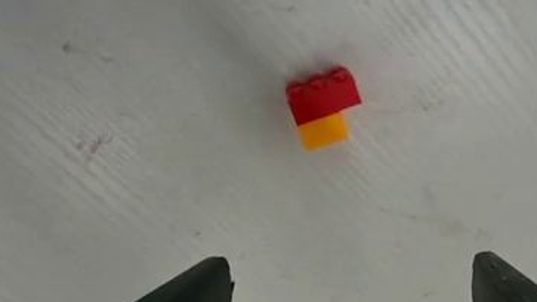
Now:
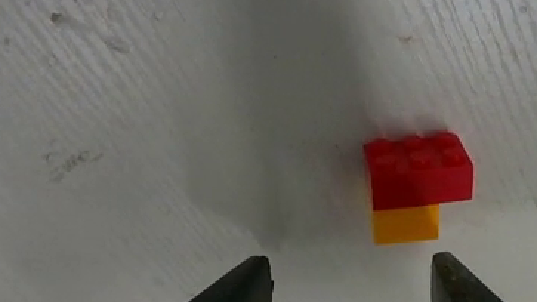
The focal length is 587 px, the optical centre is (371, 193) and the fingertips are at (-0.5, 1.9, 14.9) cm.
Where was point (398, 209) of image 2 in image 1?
[313, 121]
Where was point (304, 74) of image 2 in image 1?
[230, 48]
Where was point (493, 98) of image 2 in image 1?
[363, 36]
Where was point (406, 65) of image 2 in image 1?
[297, 27]
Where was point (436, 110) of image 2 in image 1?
[327, 53]
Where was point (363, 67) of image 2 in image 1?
[268, 34]
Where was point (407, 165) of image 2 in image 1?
[310, 89]
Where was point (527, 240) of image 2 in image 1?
[427, 137]
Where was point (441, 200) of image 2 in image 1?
[340, 108]
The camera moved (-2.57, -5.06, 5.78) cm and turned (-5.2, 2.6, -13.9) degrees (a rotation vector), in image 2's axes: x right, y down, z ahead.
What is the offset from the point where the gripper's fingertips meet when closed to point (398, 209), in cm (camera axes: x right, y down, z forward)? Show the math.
In image 1: (313, 121)
Lens distortion: small
Without the rotation = (313, 121) rotated by (5.2, -2.6, 13.9) degrees = (311, 51)
Shift in y = 51 - 209 = -158 px
Pixels from centre = 51 - 193 = -142 px
Depth = (focal length × move down - pixels from centre × move ahead) / shift = (587 × (-5.06) - (-142) × 5.78) / (-158) = (-2970.22 - (-820.76)) / (-158) = -2149.46 / (-158) = 13.6 cm
Right of the camera = (x - centre x) × depth / focal length = (398 - 371) × 13.6 / 587 = 0.6 cm
Down from the camera = (y - centre y) × depth / focal length = (209 - 193) × 13.6 / 587 = 0.4 cm
From the fingertips = (right, down, depth) - fingertips = (0.6, 0.4, 13.6) - (-0.5, 1.9, 14.9) = (1.1, -1.5, -1.3) cm
Between the fingers? no
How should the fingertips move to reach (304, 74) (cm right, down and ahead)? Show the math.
In image 1: (230, 48)
Lens distortion: small
Without the rotation = (230, 48) rotated by (5.2, -2.6, 13.9) degrees = (244, -46)
Shift in y = -46 - 74 = -120 px
Pixels from centre = -46 - 193 = -239 px
Depth = (focal length × move down - pixels from centre × move ahead) / shift = (587 × (-5.06) - (-239) × 5.78) / (-120) = (-2970.22 - (-1381.42)) / (-120) = -1588.8 / (-120) = 13.2 cm
Right of the camera = (x - centre x) × depth / focal length = (304 - 371) × 13.2 / 587 = -1.5 cm
Down from the camera = (y - centre y) × depth / focal length = (74 - 193) × 13.2 / 587 = -2.7 cm
From the fingertips = (right, down, depth) - fingertips = (-1.5, -2.7, 13.2) - (-0.5, 1.9, 14.9) = (-1.0, -4.6, -1.7) cm
Between the fingers? no
